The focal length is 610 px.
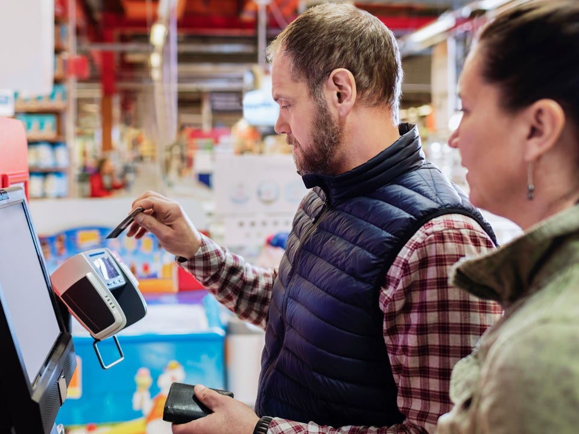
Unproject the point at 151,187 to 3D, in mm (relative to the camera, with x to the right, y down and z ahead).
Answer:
(-3237, -698, 14326)

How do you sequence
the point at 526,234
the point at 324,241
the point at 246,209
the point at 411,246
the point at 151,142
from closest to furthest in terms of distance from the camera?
the point at 526,234, the point at 411,246, the point at 324,241, the point at 246,209, the point at 151,142

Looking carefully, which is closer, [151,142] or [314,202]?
[314,202]

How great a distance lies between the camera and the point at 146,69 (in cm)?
2231

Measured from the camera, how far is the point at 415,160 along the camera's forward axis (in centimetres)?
146

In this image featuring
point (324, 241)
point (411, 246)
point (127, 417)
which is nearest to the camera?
point (411, 246)

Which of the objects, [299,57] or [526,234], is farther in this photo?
[299,57]

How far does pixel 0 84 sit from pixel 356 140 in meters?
1.65

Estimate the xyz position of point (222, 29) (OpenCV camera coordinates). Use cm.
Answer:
(-163, -456, 1488)

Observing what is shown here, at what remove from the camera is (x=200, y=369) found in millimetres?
2945

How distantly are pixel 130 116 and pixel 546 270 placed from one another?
2831 centimetres

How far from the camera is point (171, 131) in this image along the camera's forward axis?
474 inches

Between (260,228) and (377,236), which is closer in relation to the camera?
(377,236)

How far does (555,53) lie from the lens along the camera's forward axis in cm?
78

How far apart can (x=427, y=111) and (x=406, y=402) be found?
17597 millimetres

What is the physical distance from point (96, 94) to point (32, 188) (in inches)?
777

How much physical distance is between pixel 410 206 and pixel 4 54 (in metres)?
1.88

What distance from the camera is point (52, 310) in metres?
1.34

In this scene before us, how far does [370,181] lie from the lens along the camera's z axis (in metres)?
1.42

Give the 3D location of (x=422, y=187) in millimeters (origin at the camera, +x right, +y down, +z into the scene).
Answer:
(294, -66, 1363)

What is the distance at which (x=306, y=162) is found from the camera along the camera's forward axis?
1.56 meters

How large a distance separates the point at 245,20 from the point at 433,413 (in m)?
14.7

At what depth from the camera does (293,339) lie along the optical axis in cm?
144
